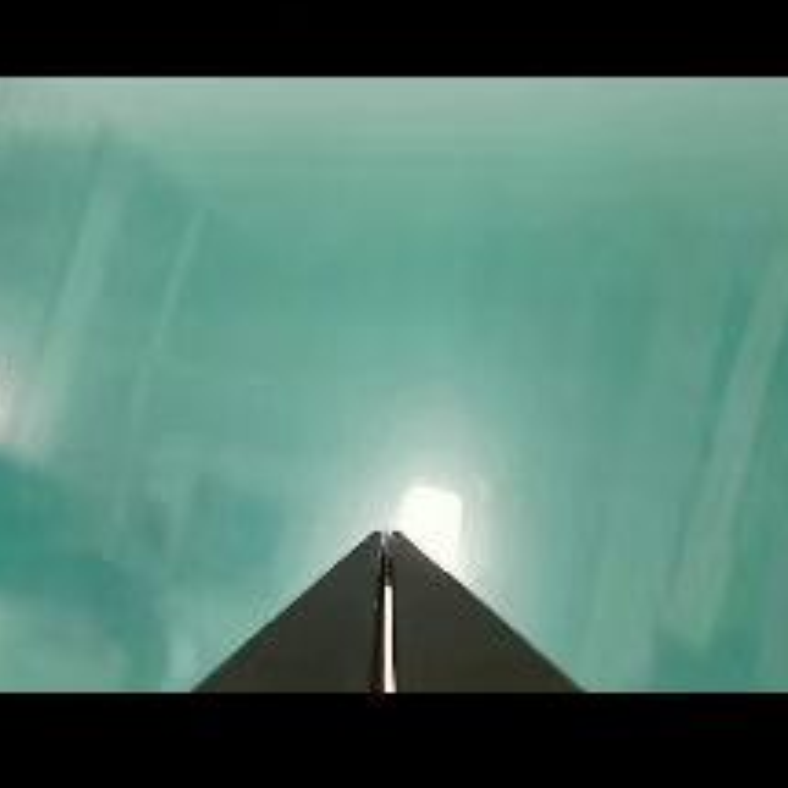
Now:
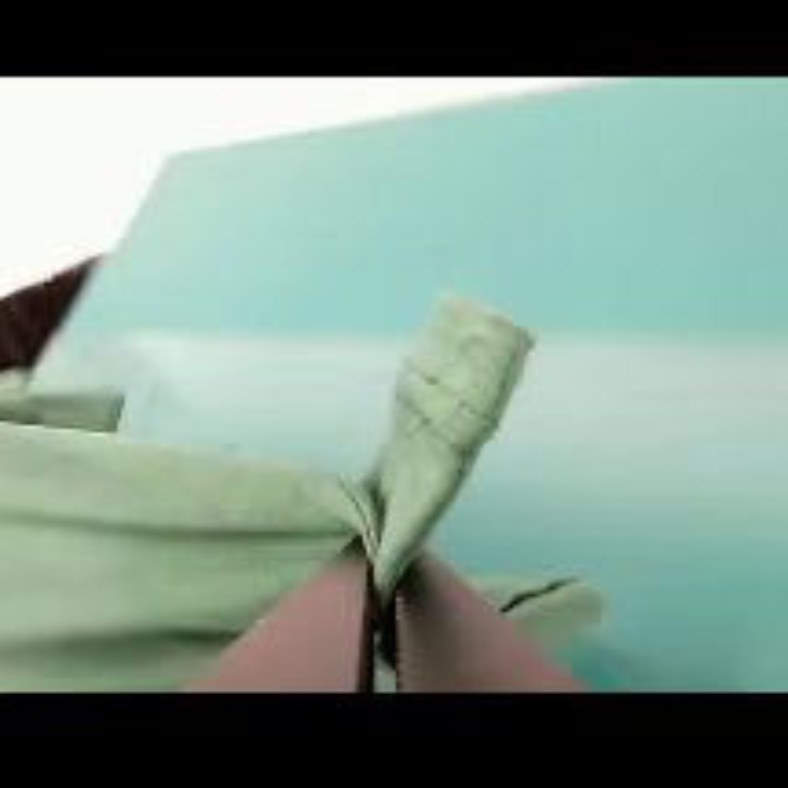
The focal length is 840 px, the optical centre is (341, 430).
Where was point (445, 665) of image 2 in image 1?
on the gripper
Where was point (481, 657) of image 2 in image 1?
on the gripper
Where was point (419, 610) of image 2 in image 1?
on the gripper
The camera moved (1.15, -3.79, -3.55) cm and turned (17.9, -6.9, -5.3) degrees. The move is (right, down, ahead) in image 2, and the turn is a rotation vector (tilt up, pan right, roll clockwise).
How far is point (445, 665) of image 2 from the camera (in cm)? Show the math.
In image 1: it moves with the camera, so can't triangulate
Depth by eye ≈ 11.0 cm
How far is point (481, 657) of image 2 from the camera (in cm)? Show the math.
In image 1: it moves with the camera, so can't triangulate
Depth by eye ≈ 11.1 cm
